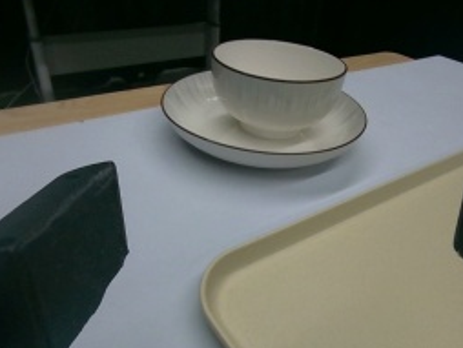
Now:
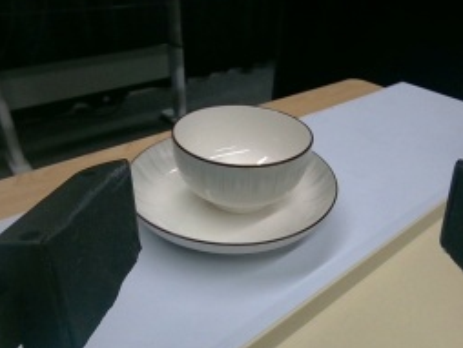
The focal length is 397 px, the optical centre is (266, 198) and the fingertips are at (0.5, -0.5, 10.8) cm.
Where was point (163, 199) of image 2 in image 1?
[198, 122]
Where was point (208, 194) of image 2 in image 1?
[244, 114]
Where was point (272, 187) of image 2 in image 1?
[304, 108]
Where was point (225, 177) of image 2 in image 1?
[259, 94]
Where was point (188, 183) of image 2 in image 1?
[225, 105]
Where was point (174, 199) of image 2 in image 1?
[209, 122]
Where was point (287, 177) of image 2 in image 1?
[318, 101]
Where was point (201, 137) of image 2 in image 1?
[238, 59]
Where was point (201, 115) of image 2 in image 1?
[240, 45]
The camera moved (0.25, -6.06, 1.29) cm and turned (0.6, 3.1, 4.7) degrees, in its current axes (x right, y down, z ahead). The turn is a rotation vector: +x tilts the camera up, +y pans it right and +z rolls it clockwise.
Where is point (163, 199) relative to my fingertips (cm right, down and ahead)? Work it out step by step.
Match in image 1: (198, 122)
Lens distortion: small
Without the rotation = (198, 122) rotated by (-0.6, -3.1, -4.7) degrees = (170, 132)
Disparity in y = 132 - 199 = -67 px
Pixels from centre = 132 - 198 = -66 px
Depth = (focal length · move down - pixels from centre · move ahead) / disparity = (397 · (-6.06) - (-66) · 1.29) / (-67) = (-2405.82 - (-85.14)) / (-67) = -2320.68 / (-67) = 34.6 cm
Right of the camera = (x - centre x) · depth / focal length = (163 - 266) · 34.6 / 397 = -9.0 cm
Down from the camera = (y - centre y) · depth / focal length = (199 - 198) · 34.6 / 397 = 0.1 cm
From the fingertips = (right, down, depth) - fingertips = (-9.0, 0.1, 34.6) - (0.5, -0.5, 10.8) = (-9.5, 0.6, 23.8) cm
Is that point where the fingertips would close? no
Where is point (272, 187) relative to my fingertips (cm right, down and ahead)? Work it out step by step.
Match in image 1: (304, 108)
Lens distortion: small
Without the rotation = (304, 108) rotated by (-0.6, -3.1, -4.7) degrees = (275, 111)
Disparity in y = 111 - 187 = -76 px
Pixels from centre = 111 - 198 = -87 px
Depth = (focal length · move down - pixels from centre · move ahead) / disparity = (397 · (-6.06) - (-87) · 1.29) / (-76) = (-2405.82 - (-112.23)) / (-76) = -2293.59 / (-76) = 30.2 cm
Right of the camera = (x - centre x) · depth / focal length = (272 - 266) · 30.2 / 397 = 0.5 cm
Down from the camera = (y - centre y) · depth / focal length = (187 - 198) · 30.2 / 397 = -0.8 cm
From the fingertips = (right, down, depth) - fingertips = (0.5, -0.8, 30.2) - (0.5, -0.5, 10.8) = (0.0, -0.3, 19.4) cm
Is that point where the fingertips would close? no
